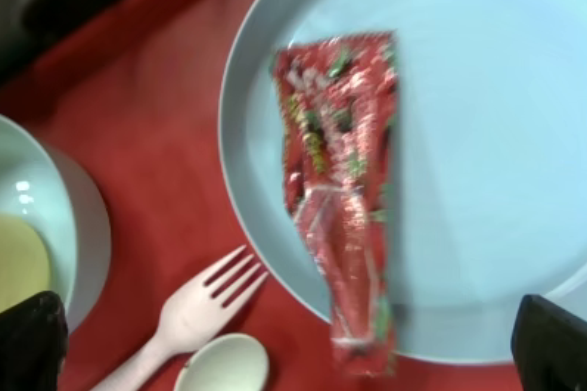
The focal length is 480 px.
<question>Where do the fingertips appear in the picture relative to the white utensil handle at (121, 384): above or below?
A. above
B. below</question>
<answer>A</answer>
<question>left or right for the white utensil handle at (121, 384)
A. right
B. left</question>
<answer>B</answer>
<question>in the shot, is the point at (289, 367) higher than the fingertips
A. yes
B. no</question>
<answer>B</answer>
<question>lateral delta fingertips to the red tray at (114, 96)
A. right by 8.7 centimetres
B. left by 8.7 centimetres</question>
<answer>B</answer>
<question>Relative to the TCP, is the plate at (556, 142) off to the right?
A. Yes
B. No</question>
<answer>A</answer>
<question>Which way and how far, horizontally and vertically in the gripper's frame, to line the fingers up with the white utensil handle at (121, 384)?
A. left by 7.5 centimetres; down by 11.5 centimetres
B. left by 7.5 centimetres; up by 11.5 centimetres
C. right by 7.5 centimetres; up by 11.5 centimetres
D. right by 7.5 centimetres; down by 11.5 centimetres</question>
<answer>A</answer>
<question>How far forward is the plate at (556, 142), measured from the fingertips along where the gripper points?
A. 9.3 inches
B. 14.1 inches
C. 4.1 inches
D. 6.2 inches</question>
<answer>C</answer>
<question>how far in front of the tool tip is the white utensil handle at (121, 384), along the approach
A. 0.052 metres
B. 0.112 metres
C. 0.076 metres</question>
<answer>C</answer>
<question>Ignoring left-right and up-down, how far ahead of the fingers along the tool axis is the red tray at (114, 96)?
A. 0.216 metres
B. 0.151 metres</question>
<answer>B</answer>
